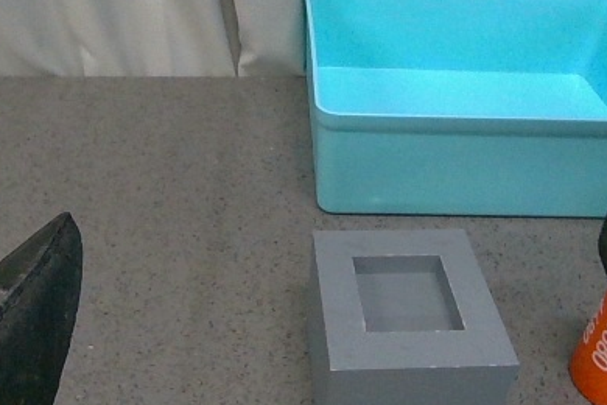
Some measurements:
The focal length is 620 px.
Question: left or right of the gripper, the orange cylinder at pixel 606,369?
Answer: right

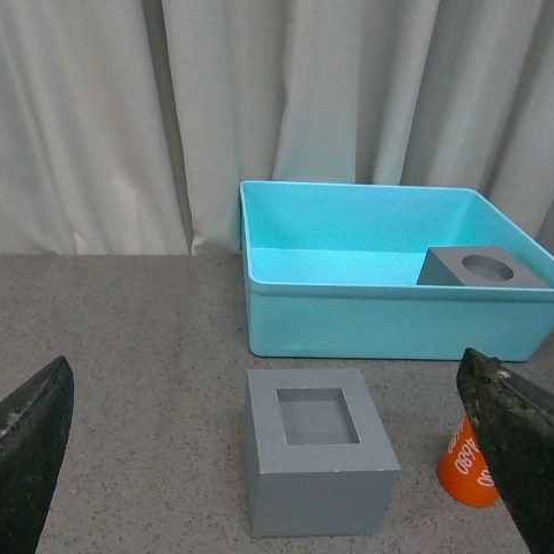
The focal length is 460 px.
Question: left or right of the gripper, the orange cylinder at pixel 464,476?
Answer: right

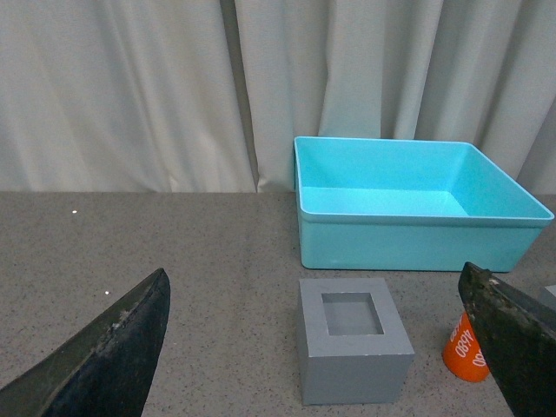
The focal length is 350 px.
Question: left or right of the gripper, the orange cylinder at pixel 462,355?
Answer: right

